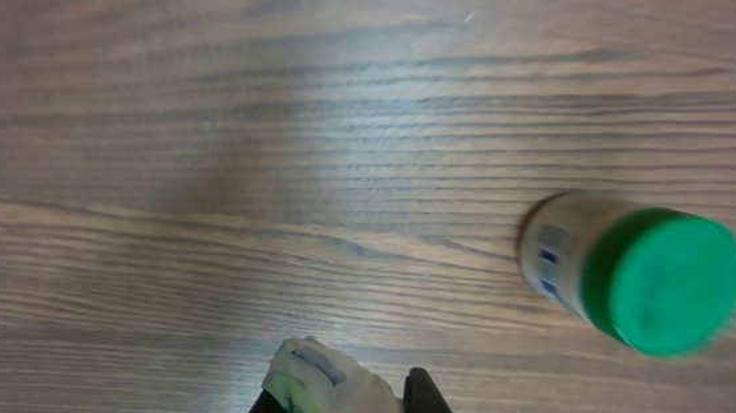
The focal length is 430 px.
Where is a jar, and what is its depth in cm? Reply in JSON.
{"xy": [637, 264], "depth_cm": 18.5}
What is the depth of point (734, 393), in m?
0.313
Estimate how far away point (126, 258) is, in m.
0.241
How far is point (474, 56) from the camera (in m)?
0.240
